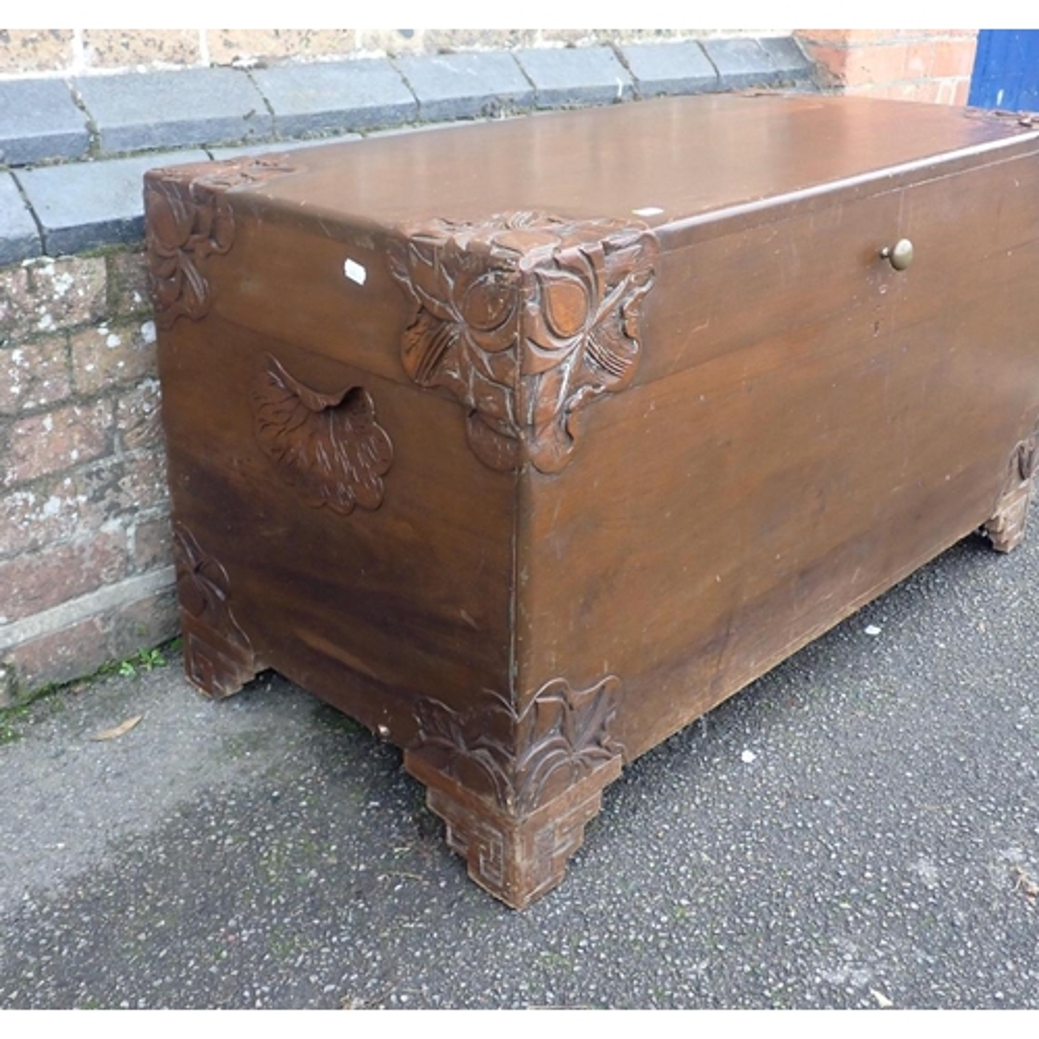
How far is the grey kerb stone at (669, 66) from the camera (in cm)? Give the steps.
Endpoints: (629, 71), (712, 65)
Real size ≈ 20.0 cm
Apparent size = √((712 − 629)² + (71 − 65)²) = 83 px
Focal length ≈ 1170 px
Distance = focal length × real size ÷ apparent size = 1170 × 20.0 ÷ 83 = 281.9 cm
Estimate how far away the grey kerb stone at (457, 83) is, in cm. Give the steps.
Endpoints: (411, 89), (526, 78)
Real size ≈ 24.0 cm
Apparent size = √((526 − 411)² + (89 − 78)²) = 116 px
Distance = focal length × real size ÷ apparent size = 1170 × 24.0 ÷ 116 = 242.1 cm
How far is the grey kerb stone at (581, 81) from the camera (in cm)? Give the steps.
Endpoints: (529, 79), (627, 71)
Real size ≈ 22.1 cm
Apparent size = √((627 − 529)² + (79 − 71)²) = 98 px
Distance = focal length × real size ÷ apparent size = 1170 × 22.1 ÷ 98 = 263.8 cm
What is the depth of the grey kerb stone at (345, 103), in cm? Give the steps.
Endpoints: (267, 104), (408, 88)
Real size ≈ 26.7 cm
Apparent size = √((408 − 267)² + (104 − 88)²) = 142 px
Distance = focal length × real size ÷ apparent size = 1170 × 26.7 ÷ 142 = 220.0 cm
